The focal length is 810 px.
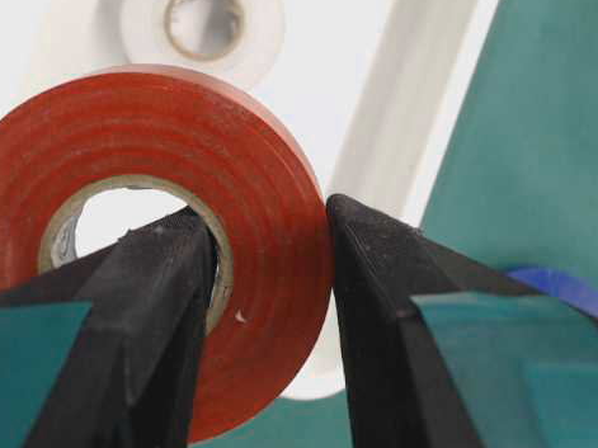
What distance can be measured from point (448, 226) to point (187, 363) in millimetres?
287

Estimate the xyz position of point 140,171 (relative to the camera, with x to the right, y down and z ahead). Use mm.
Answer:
(-28, -9, 144)

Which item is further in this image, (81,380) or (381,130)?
(381,130)

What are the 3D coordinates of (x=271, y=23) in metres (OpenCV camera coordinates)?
(-0.013, -0.093, 0.371)

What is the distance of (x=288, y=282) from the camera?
0.152 meters

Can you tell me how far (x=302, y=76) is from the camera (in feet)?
1.298

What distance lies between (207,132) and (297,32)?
26.6 cm

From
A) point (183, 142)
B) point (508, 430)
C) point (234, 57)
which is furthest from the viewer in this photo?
point (234, 57)

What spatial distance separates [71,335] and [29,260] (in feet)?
0.199

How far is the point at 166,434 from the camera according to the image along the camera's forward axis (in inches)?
4.55

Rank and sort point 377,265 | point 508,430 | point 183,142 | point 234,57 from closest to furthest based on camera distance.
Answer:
point 508,430, point 377,265, point 183,142, point 234,57

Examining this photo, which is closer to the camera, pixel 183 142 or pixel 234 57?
pixel 183 142

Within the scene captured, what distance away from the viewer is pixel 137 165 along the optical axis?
5.64 inches

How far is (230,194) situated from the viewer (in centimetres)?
14.6

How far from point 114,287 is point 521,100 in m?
0.331

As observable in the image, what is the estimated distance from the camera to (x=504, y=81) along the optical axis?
1.316 feet

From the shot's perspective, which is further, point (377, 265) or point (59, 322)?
point (377, 265)

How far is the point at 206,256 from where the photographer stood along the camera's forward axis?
0.469 feet

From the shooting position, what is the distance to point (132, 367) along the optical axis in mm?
89

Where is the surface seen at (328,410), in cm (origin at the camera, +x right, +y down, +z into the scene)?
(1.4, 9.2, 40.3)

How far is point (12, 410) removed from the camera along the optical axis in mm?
76

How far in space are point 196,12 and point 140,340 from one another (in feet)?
1.024

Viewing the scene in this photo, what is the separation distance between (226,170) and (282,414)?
0.278 meters
